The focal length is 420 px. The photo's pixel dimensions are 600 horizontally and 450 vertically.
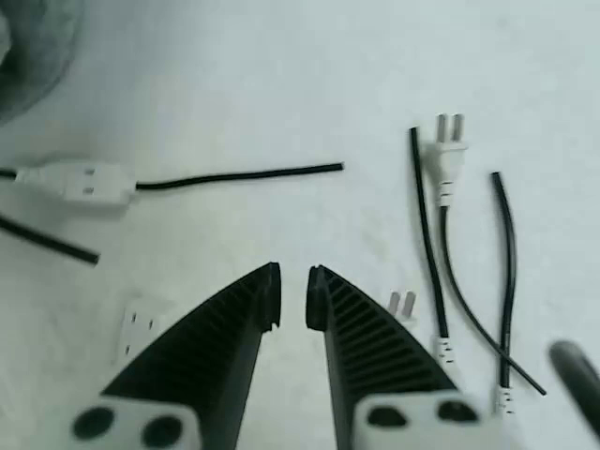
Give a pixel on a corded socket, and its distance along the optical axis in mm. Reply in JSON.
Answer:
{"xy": [80, 181], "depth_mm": 300}

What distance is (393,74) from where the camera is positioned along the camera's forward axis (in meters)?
0.260

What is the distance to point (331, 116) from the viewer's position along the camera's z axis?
26.7 cm

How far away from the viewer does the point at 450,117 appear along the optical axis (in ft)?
0.839

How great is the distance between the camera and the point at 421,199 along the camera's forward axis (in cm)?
25.9

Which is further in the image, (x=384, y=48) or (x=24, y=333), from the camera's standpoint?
(x=24, y=333)

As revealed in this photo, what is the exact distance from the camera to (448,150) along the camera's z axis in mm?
257

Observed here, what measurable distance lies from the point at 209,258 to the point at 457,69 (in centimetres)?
19.5

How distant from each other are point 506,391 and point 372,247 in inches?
4.53

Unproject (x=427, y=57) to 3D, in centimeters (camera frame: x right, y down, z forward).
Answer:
(8.0, -9.7, 25.6)

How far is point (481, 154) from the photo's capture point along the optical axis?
0.254m

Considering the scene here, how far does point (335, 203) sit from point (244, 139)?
7.3 cm

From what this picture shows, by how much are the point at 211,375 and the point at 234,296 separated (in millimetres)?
32

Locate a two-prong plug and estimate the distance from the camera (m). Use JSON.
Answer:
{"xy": [449, 141], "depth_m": 0.256}

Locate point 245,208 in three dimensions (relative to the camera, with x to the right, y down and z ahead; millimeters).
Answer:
(-32, -8, 280)

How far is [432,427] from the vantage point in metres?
0.072

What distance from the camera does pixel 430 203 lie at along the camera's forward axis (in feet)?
0.853
